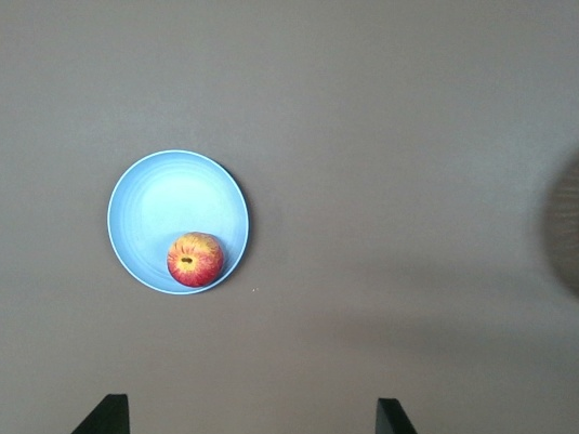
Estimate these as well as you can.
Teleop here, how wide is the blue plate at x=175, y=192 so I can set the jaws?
Best guess: 7.7 inches.
